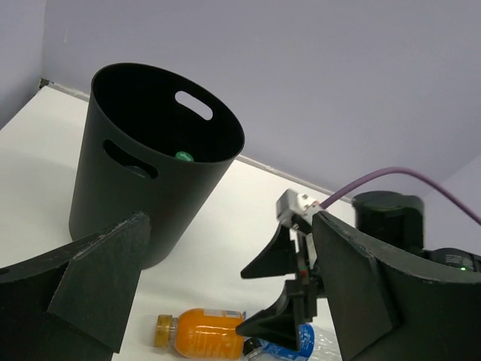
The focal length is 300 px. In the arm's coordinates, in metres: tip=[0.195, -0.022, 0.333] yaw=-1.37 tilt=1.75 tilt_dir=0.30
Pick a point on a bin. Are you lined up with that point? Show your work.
Bin: pixel (128, 204)
Going straight down, the gripper lands: below the picture
Offset right in the picture: about -0.054 m
Offset up in the picture: about 0.144 m
Picture right, in the arm's axes = (cos(yaw), sin(yaw)) = (cos(-1.37), sin(-1.37)) = (0.199, -0.980)
Picture up, in the arm's axes = (-sin(yaw), cos(yaw)) = (0.980, 0.199)
Move = offset right * picture right + offset up * picture up = -0.054 * (0.199, -0.980) + 0.144 * (0.980, 0.199) = (0.130, 0.082) m
Target = tip + move = (0.195, -0.022) + (0.130, 0.082) = (0.325, 0.060) m
Length of the move = sqrt(0.130^2 + 0.082^2) = 0.154 m
Lined up (within 0.02 m)? 0.154 >= 0.02, so no
